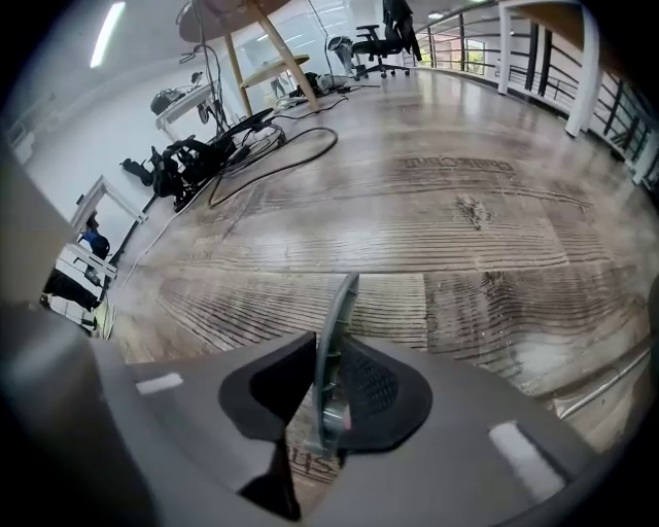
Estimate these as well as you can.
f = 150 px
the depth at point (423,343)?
46.2 cm
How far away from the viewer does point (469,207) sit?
63.6 cm
